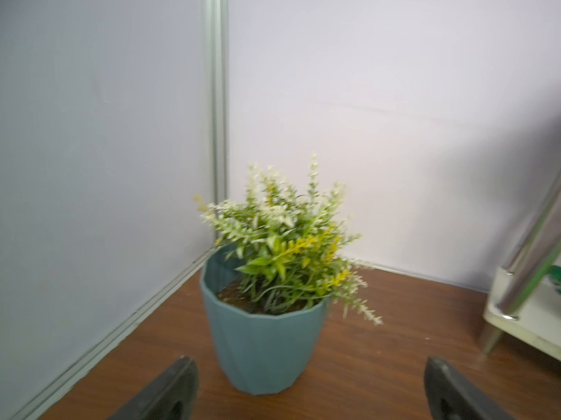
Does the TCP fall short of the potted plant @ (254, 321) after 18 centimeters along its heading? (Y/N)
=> N
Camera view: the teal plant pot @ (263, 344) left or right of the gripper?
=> left
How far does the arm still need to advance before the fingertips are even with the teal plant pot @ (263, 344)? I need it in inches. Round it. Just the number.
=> 3
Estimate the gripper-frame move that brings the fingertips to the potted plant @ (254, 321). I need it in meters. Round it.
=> left by 0.04; down by 0.06; forward by 0.08
